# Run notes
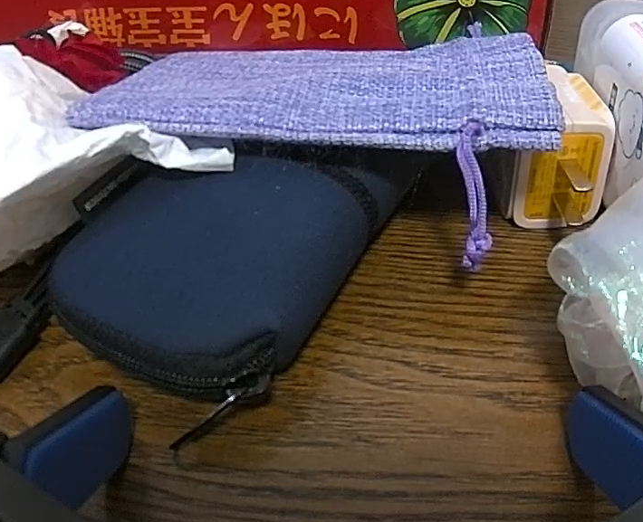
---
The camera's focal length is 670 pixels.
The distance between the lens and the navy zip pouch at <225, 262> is 0.159 meters.
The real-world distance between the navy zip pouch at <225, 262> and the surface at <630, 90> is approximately 0.124 meters.
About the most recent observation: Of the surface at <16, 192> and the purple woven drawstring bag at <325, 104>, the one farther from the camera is the purple woven drawstring bag at <325, 104>.
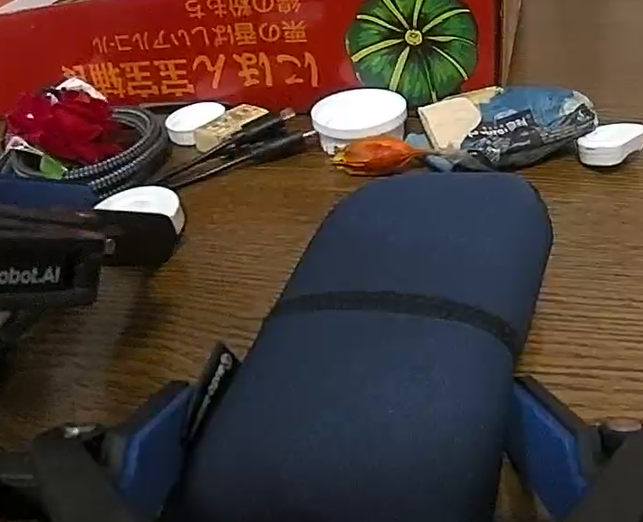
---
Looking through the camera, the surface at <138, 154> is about 0.288 meters away.
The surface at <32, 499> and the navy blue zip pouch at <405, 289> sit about 0.087 meters from each other.
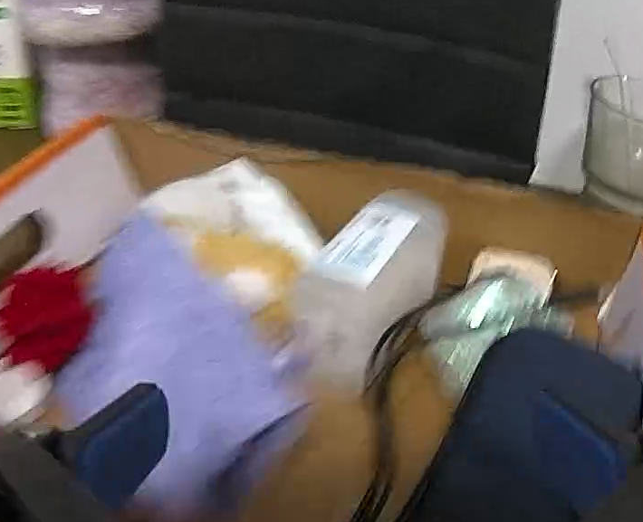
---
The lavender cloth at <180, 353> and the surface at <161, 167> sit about 0.165 meters from each other.
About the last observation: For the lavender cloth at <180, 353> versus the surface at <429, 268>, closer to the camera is the lavender cloth at <180, 353>.
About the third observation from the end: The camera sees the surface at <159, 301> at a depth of 0.152 meters.
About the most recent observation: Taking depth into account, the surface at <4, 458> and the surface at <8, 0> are 0.495 meters apart.
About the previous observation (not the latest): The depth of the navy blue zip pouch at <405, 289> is 0.143 meters.
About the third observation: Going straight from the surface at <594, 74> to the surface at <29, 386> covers 0.405 meters.
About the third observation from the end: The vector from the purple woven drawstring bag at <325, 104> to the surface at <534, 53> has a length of 0.073 meters.
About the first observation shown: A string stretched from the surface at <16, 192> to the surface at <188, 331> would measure 0.055 meters.
